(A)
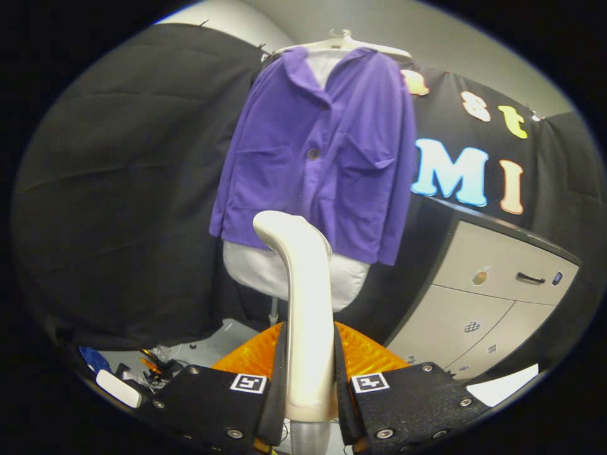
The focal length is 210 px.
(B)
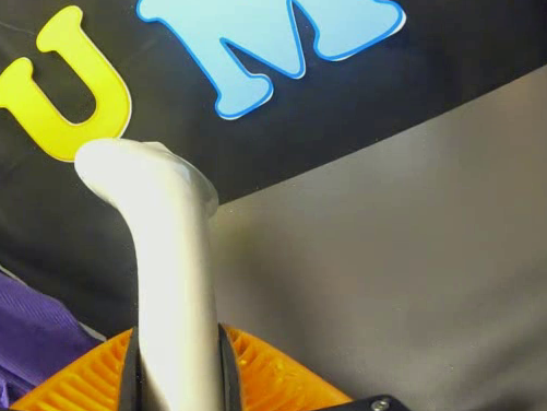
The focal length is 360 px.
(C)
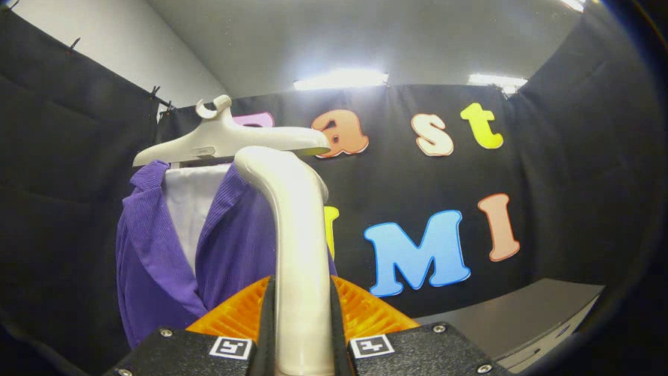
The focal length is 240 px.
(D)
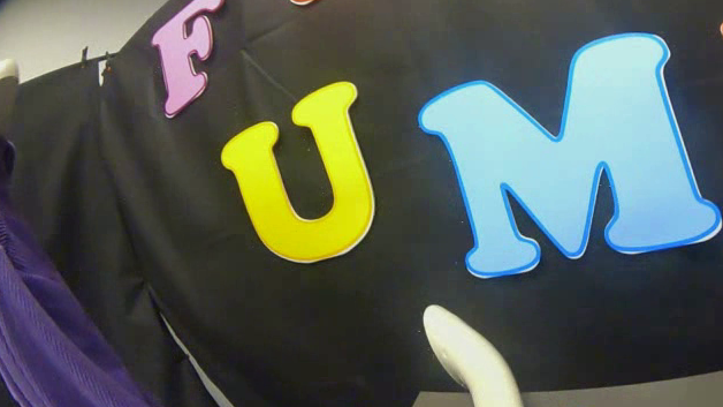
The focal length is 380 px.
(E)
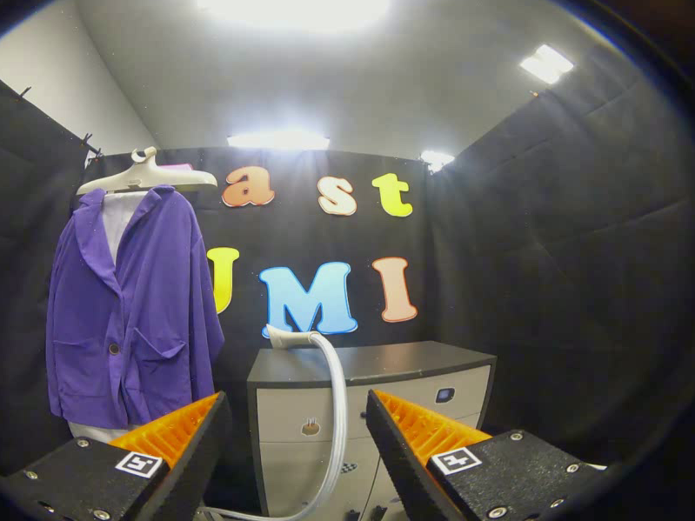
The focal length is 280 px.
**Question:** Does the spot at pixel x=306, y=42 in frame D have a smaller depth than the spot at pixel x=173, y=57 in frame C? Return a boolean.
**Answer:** True

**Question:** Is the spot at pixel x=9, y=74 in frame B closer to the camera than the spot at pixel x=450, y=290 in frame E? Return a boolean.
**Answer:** True

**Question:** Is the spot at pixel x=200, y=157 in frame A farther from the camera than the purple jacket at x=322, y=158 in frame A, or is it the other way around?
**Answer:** spot at pixel x=200, y=157 in frame A

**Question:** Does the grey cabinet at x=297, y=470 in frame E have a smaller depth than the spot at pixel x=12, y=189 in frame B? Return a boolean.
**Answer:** True

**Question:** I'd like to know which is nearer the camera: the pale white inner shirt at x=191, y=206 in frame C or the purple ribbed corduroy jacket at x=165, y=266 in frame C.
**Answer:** purple ribbed corduroy jacket

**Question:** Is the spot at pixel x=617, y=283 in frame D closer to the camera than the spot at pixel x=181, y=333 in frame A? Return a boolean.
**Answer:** True

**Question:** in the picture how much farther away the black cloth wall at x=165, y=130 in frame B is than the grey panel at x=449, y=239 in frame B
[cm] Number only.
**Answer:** 39.1

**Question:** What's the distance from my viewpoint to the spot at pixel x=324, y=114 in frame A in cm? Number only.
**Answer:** 33.0

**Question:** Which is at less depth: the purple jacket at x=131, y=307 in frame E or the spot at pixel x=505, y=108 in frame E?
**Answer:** purple jacket at x=131, y=307 in frame E

